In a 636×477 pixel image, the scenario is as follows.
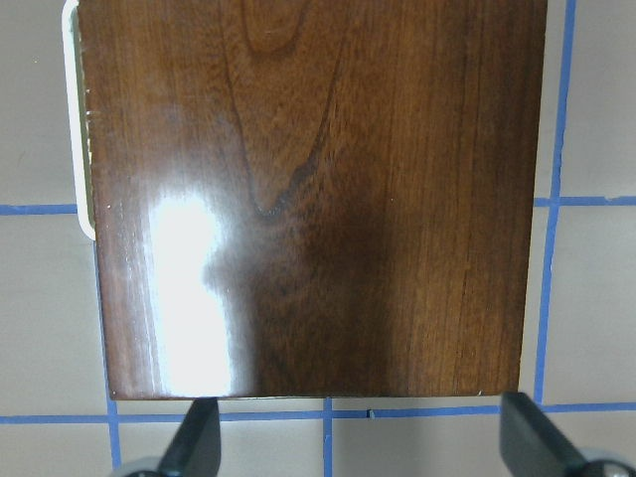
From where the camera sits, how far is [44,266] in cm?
49.1

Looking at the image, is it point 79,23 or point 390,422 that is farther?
point 390,422

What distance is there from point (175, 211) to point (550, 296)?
0.42 meters

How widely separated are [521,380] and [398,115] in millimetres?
394

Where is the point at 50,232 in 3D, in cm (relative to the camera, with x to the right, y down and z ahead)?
(-28.5, -0.9, 48.5)

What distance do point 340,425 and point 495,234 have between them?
1.119 ft

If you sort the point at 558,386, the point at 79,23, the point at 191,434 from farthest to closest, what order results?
the point at 558,386
the point at 79,23
the point at 191,434

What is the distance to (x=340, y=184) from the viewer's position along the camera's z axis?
27.4cm

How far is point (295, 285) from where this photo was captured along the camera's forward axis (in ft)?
0.93

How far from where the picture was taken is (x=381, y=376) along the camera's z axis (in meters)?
0.30

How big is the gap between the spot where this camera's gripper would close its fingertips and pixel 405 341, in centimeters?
13.9

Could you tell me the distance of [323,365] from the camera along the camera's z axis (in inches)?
11.56

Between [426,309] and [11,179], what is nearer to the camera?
[426,309]

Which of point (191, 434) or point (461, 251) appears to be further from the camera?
point (461, 251)

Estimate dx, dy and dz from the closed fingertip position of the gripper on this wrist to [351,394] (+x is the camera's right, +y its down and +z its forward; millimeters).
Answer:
(7, 42, 137)

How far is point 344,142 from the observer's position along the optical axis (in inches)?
10.62

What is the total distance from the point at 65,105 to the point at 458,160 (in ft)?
1.31

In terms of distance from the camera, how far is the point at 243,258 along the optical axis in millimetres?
280

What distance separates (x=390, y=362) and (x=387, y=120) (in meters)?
0.15

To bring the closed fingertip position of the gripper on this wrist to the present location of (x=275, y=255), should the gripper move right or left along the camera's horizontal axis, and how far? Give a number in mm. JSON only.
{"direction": "left", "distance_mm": 40}

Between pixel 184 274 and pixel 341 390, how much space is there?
123mm

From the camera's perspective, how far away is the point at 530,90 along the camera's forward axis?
26.8 cm

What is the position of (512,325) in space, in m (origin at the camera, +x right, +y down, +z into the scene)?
(0.121, 0.054, 0.292)

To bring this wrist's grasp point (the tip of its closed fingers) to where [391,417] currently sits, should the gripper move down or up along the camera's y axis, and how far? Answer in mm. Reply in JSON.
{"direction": "down", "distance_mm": 147}

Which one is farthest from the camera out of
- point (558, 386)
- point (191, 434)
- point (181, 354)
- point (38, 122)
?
point (558, 386)

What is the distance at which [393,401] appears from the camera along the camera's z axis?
1.732 ft

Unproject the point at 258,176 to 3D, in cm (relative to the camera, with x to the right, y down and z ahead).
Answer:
(-3.6, -3.8, 27.1)
